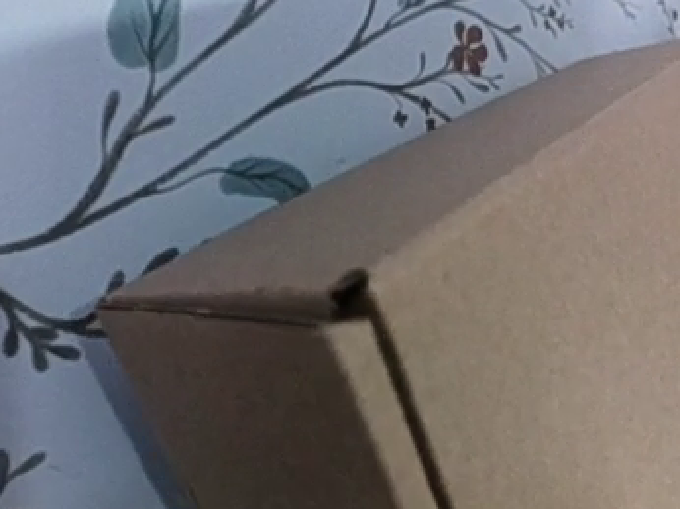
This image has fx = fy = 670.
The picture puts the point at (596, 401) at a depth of 93 millimetres.
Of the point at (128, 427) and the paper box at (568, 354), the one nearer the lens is the paper box at (568, 354).
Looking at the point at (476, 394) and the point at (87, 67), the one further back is the point at (87, 67).
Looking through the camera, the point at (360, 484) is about 67 millimetres away.
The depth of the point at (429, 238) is 67 millimetres.
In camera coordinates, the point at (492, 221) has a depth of 74 millimetres.
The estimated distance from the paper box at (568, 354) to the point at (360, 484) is 37 millimetres.
